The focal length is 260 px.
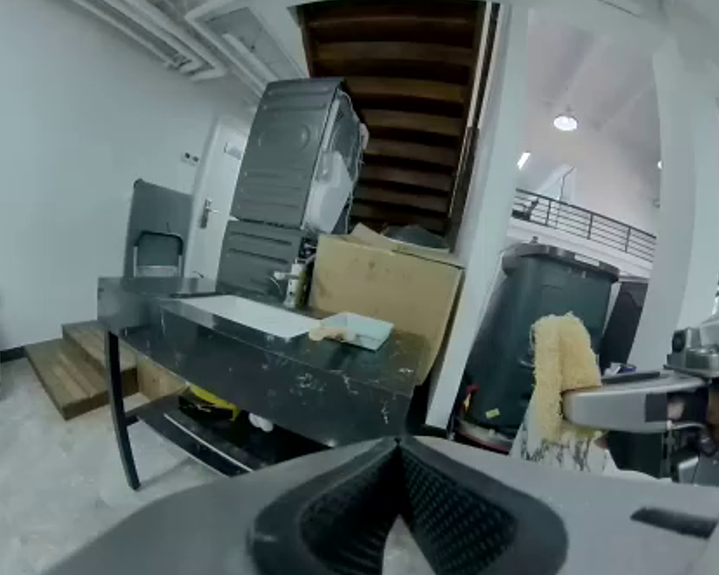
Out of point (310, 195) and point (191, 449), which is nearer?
point (191, 449)

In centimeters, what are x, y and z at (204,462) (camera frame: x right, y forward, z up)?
(-51.8, 68.8, -55.0)

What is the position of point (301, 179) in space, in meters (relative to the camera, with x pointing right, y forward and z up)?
(-0.302, 1.306, 0.551)

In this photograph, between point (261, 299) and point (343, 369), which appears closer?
point (343, 369)

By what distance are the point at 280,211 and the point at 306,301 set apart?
1.864 feet

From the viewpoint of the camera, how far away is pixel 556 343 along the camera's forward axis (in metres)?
0.156

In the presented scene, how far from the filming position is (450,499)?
0.064m

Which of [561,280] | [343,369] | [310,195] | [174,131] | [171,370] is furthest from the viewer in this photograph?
[174,131]

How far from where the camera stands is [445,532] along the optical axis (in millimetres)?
64

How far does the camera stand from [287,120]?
132.5cm

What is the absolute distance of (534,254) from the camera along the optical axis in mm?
1055

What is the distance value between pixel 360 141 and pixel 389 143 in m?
0.776

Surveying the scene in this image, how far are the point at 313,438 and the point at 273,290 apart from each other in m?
0.995

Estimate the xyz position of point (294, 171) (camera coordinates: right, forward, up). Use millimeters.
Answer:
(-343, 1317, 605)

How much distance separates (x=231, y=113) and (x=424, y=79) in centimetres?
227.0

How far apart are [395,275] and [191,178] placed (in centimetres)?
275.2

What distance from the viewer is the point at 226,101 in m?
2.600

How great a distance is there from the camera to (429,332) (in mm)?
885

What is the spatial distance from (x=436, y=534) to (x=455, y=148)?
2.540 metres

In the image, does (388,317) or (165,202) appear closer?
(388,317)

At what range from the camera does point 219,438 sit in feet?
2.647

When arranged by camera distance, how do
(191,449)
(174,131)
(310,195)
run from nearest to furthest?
(191,449)
(310,195)
(174,131)

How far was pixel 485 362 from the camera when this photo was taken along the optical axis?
121.6cm
